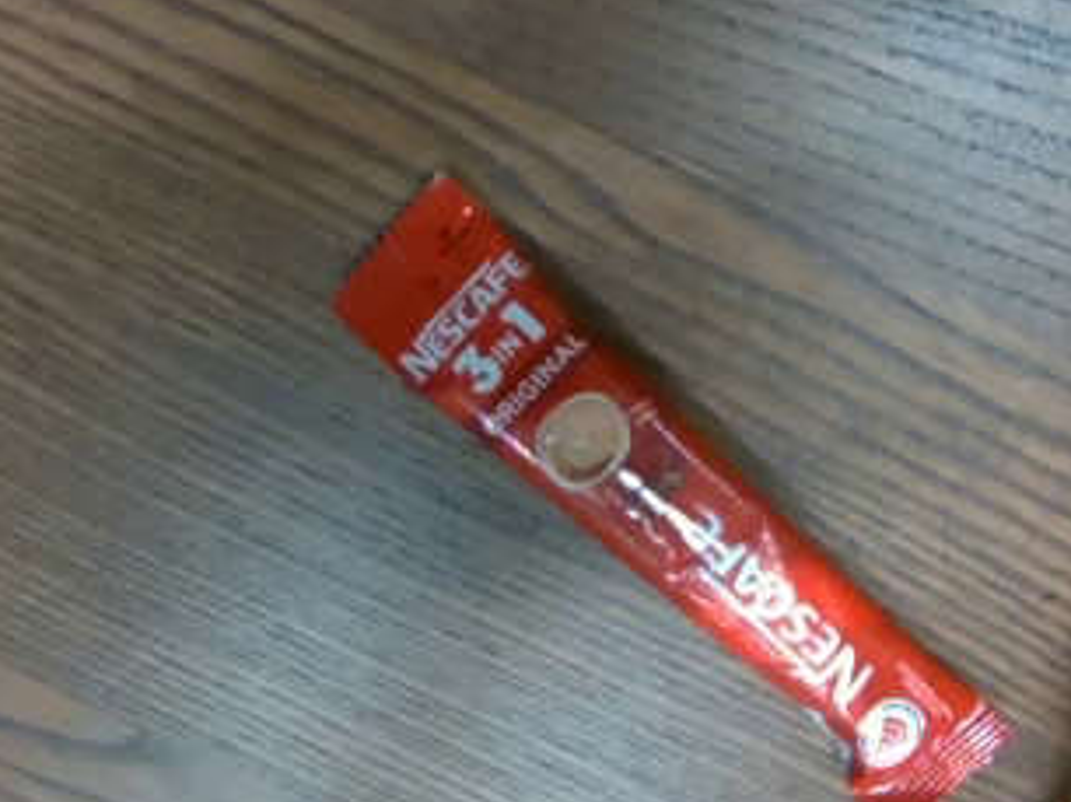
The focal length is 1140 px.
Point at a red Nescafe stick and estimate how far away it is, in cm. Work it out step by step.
Position in the image: (449, 302)
Endpoints: (382, 235), (947, 789)
Span in the image = √((947 - 382)² + (789 - 235)²) = 791 px
Physical span ≈ 15.5 cm
Depth = focal length · physical span / span in the image = 1140 · 15.5 / 791 = 22.3 cm
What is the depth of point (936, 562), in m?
0.223
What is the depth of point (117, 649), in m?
0.246
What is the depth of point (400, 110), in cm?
20.8
